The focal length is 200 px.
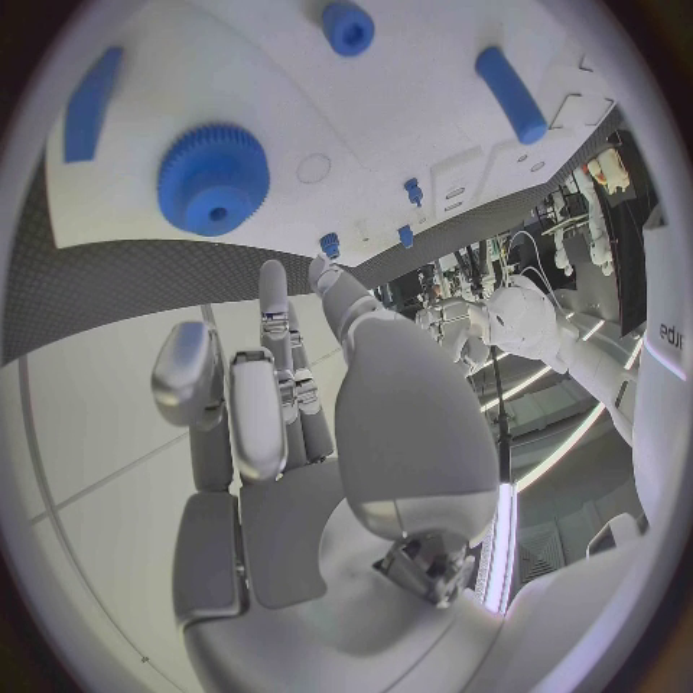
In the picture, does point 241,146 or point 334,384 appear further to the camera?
point 334,384

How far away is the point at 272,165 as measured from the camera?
0.092m

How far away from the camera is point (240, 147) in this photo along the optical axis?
0.210 feet

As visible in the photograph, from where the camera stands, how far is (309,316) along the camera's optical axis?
127.1cm

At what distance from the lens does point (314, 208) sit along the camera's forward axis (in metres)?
0.153

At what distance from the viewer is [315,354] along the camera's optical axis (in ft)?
4.350

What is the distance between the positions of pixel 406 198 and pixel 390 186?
0.129 feet

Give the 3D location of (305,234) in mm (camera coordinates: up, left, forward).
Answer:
(94, 36, 190)

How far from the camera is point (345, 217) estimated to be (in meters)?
0.185

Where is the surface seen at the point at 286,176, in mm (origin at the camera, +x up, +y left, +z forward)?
(89, 34, 107)

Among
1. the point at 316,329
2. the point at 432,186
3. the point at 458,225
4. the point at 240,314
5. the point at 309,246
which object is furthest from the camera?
the point at 316,329

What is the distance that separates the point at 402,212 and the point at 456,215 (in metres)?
0.144

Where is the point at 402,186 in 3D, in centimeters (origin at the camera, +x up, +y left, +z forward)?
(12.4, -6.0, 16.0)

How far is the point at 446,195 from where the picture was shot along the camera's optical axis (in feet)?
0.589

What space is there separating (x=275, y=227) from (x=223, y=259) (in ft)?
0.197

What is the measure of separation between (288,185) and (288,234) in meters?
0.065

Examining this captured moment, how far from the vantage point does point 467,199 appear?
198mm

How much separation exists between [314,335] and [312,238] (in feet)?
3.693

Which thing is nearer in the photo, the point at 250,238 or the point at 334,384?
the point at 250,238

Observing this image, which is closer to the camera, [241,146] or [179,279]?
[241,146]

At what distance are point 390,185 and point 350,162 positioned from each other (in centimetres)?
5.8

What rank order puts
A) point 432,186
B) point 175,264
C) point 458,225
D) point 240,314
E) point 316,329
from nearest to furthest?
point 175,264 → point 432,186 → point 458,225 → point 240,314 → point 316,329

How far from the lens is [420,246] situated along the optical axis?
40.4 cm
